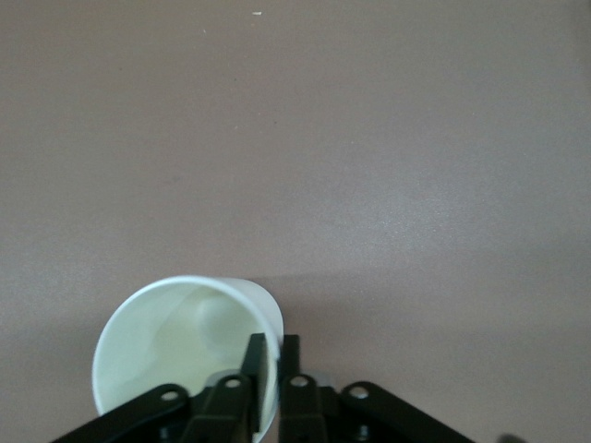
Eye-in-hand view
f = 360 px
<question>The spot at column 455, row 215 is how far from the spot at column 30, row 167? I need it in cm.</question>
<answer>Approx. 28.1 cm.</answer>
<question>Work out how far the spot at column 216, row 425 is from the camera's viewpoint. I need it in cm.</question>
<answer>Approx. 8.9 cm.</answer>
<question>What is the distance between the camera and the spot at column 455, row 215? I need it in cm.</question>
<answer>Approx. 22.1 cm.</answer>
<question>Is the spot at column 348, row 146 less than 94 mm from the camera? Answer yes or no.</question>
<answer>No.</answer>
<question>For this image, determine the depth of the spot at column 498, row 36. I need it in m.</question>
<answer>Approx. 0.237 m.</answer>
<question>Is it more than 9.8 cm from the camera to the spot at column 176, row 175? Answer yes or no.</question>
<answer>Yes.</answer>
